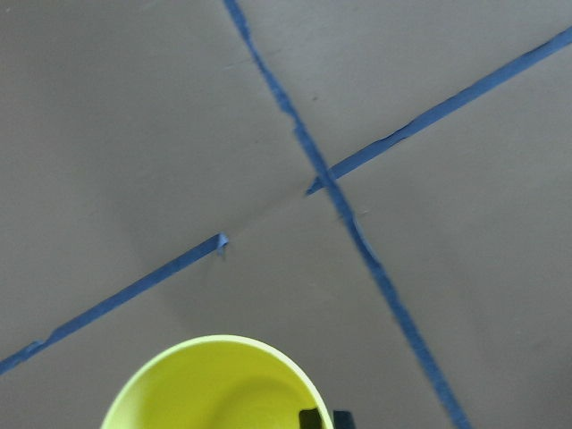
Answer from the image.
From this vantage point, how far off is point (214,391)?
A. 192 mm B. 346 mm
A. 192 mm
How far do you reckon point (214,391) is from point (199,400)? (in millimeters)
8 mm
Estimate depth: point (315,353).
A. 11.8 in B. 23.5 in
A. 11.8 in
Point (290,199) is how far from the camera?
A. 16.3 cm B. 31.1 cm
B. 31.1 cm
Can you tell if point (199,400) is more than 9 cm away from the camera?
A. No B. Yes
B. Yes
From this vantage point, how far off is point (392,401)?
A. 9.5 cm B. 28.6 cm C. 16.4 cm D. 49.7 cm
B. 28.6 cm
